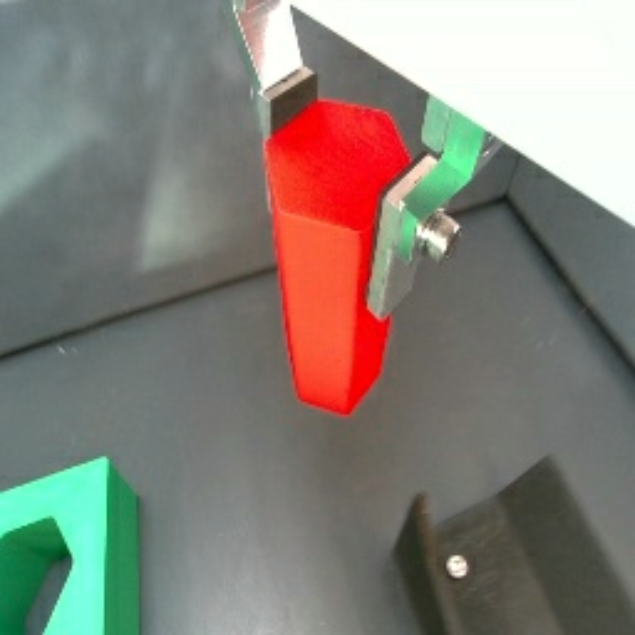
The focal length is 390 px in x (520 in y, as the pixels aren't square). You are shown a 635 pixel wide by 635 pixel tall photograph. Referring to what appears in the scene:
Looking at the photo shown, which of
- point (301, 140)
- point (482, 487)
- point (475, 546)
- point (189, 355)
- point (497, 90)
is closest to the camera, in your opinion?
point (497, 90)

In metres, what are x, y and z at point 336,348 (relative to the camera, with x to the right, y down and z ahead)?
(0.010, 0.008, 0.152)

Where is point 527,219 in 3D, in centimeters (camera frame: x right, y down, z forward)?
(22.0, -7.7, 39.0)

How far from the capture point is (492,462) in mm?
280

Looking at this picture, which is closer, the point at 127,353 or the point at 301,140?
the point at 301,140

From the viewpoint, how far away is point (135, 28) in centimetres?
32.3

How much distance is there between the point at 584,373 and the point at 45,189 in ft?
1.508

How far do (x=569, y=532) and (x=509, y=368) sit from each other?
0.110 m

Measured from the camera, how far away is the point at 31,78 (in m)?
0.312

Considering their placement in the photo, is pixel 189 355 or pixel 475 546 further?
pixel 189 355

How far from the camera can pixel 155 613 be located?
9.51 inches

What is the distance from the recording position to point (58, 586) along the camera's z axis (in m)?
0.247

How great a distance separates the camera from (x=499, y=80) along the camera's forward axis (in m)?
0.069

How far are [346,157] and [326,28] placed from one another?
0.266 meters

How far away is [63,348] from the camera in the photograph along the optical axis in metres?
0.340

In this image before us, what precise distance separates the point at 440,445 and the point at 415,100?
24.6 centimetres

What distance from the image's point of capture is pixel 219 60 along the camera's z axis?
1.109 ft

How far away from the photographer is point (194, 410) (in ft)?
1.010

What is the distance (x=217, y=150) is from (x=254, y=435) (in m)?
0.191

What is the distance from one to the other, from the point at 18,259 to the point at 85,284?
0.053 metres

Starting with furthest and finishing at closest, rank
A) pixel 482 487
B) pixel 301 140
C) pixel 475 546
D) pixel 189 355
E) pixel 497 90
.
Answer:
pixel 189 355 > pixel 482 487 > pixel 475 546 > pixel 301 140 > pixel 497 90

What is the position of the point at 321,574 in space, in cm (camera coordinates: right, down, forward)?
(0.7, 12.3, 24.9)

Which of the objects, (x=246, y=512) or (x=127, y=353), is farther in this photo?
(x=127, y=353)
